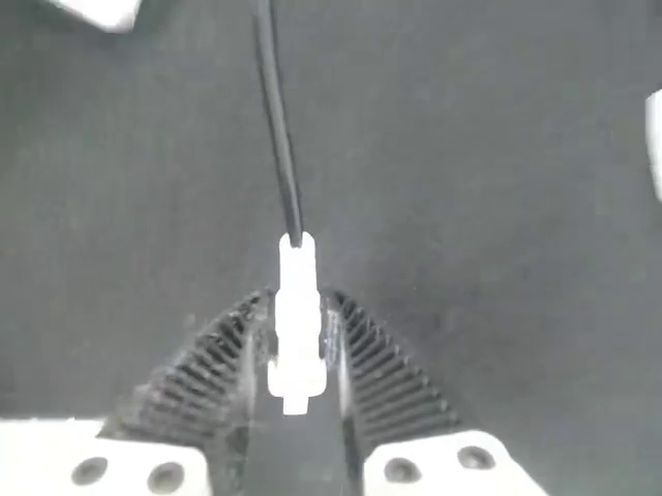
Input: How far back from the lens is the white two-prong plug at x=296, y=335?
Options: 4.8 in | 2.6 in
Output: 4.8 in
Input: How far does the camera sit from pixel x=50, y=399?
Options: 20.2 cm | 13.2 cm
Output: 20.2 cm
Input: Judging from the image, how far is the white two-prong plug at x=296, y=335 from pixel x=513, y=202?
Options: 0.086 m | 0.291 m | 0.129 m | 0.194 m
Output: 0.129 m
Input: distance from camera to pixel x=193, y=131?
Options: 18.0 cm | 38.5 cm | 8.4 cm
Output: 18.0 cm
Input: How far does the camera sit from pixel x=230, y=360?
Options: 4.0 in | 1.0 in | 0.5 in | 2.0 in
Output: 4.0 in
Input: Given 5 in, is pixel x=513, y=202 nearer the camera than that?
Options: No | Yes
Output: No
